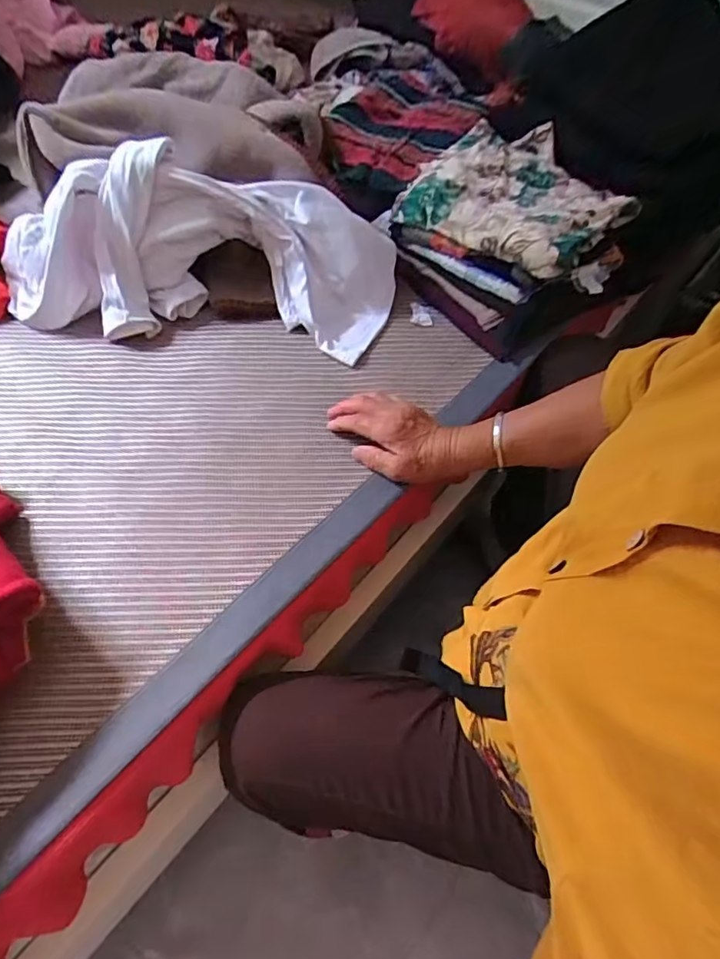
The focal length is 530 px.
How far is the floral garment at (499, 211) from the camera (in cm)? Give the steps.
Edge pixels: (443, 150), (578, 266)
True size ≈ 22.1 cm
Apparent size = √((578 − 443)² + (266 − 150)²) = 178 px
Depth = focal length × true size ÷ apparent size = 530 × 22.1 ÷ 178 = 65.8 cm
